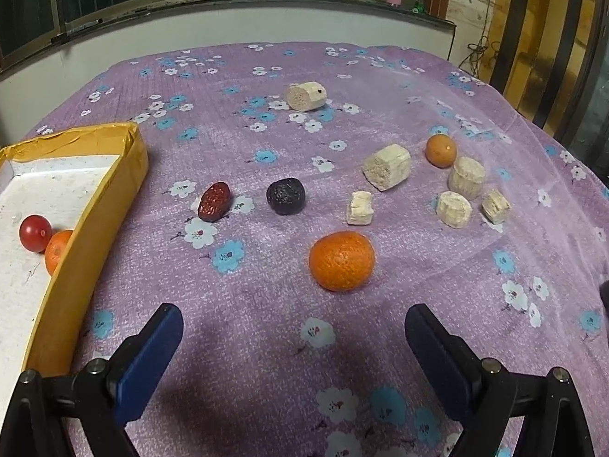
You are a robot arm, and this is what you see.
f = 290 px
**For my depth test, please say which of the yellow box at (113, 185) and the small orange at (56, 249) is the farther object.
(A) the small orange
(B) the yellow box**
(B)

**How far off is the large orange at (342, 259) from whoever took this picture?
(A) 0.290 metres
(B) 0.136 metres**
(B)

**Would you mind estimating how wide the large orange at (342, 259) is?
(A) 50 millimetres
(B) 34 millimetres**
(B)

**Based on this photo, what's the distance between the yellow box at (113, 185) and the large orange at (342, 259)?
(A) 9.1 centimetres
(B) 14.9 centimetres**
(B)

